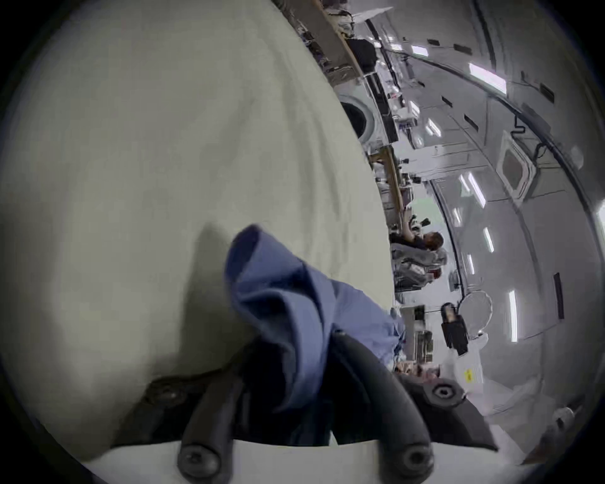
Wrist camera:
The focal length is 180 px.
Q: Work out how far point (x=369, y=113) is from the camera's viewpoint.
1) 0.97 m 2) 0.55 m
A: 1
Q: How far away does point (x=438, y=161) sit from the point where this was shot?
1) 8.94 m 2) 4.96 m 3) 1.53 m 4) 2.76 m
A: 2
Q: Give me the direct distance from point (x=369, y=113) to point (x=424, y=198).
1) 0.57 m 2) 2.49 m 3) 1.19 m 4) 5.21 m
A: 4
Q: Does point (x=377, y=112) sit beyond the 2 m mark from the camera?
1) Yes 2) No
A: 2
Q: Tell me the distance between point (x=453, y=278) and point (x=377, y=112).
1) 8.88 m 2) 4.60 m
A: 1
Q: So how far away from us is point (x=436, y=129) in this picture?
1) 5.09 m 2) 3.52 m
A: 1
